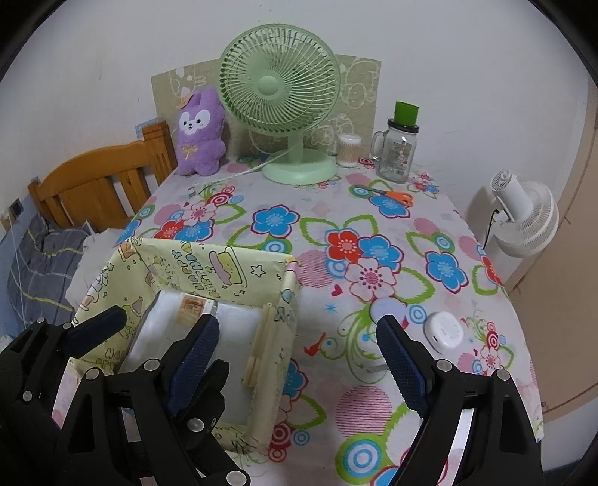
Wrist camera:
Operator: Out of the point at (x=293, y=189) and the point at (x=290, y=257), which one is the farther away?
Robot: The point at (x=293, y=189).
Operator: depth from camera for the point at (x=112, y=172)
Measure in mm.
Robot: 543mm.
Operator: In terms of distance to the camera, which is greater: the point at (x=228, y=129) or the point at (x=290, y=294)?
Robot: The point at (x=228, y=129).
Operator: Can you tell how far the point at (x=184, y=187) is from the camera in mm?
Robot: 475mm.
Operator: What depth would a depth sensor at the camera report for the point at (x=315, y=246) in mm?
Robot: 337mm.
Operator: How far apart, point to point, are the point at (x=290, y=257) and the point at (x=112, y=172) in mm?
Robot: 757mm.
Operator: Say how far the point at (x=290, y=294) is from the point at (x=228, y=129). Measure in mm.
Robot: 544mm.
